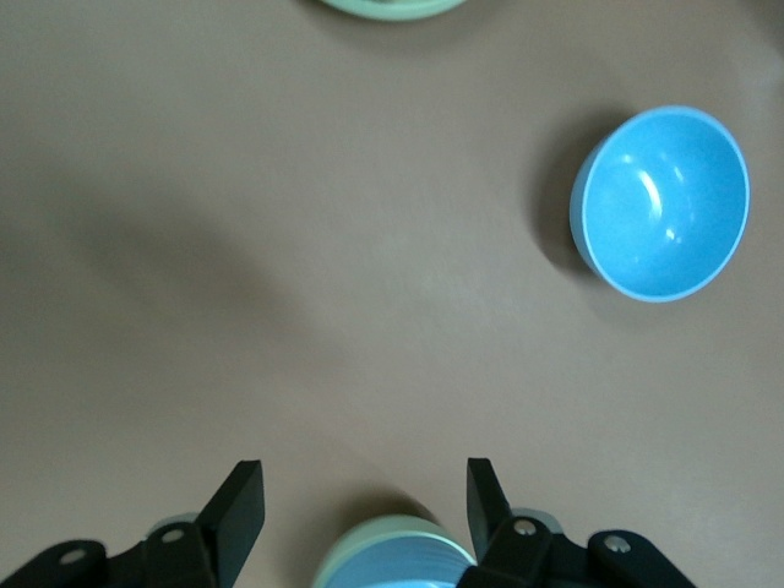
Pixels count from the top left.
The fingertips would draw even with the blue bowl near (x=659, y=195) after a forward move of 0.217 m.
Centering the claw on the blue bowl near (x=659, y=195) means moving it 0.216 m right and 0.125 m up.
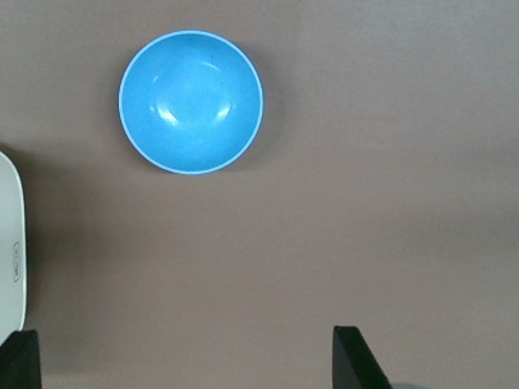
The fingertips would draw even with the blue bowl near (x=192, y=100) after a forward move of 0.346 m.
